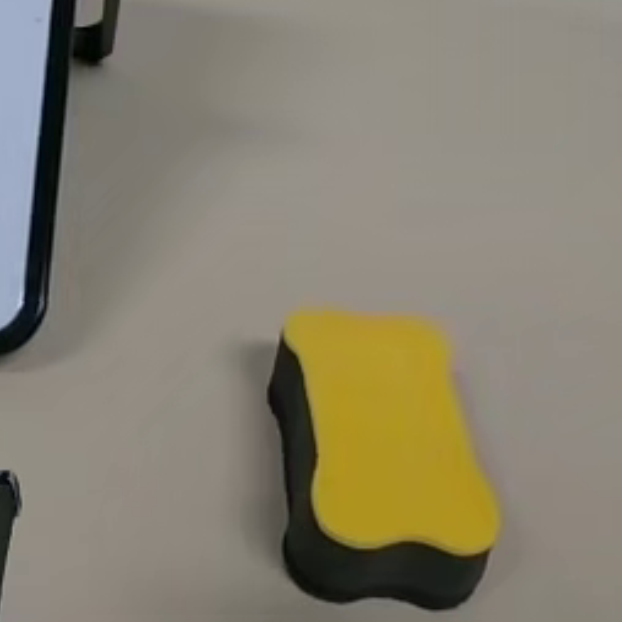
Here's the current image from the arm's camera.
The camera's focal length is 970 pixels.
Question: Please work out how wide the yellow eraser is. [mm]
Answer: ~37 millimeters

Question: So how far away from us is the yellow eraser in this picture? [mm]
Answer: ~175 millimeters

